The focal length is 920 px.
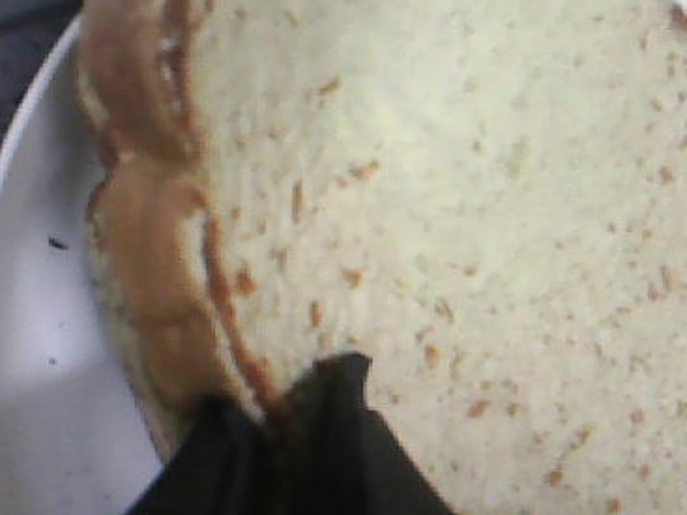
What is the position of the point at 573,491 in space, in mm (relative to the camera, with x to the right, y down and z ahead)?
(36, 37, 148)

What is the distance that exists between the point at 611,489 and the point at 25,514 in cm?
9.2

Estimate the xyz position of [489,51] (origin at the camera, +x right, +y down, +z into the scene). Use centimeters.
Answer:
(2.2, -3.0, 13.8)

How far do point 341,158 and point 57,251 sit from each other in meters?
0.05

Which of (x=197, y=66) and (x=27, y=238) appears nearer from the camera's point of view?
(x=197, y=66)

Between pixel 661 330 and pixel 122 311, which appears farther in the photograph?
pixel 661 330

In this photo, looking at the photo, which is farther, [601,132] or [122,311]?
[601,132]

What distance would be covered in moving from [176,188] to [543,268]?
6.0 centimetres

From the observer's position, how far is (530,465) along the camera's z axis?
0.477ft

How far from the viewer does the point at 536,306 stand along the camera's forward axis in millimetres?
143

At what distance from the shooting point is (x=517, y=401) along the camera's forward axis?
0.469 ft

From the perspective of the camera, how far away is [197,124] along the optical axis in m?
0.12

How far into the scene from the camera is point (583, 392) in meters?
0.15

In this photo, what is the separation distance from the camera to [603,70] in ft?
0.49

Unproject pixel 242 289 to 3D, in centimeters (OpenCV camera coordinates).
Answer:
(-1.3, 0.4, 11.6)

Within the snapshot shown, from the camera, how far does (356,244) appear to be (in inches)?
5.10

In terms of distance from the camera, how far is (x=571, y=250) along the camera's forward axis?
0.15 m

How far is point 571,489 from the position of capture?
0.15 metres

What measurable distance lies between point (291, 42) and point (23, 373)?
6.5cm

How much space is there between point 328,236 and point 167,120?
0.03 metres
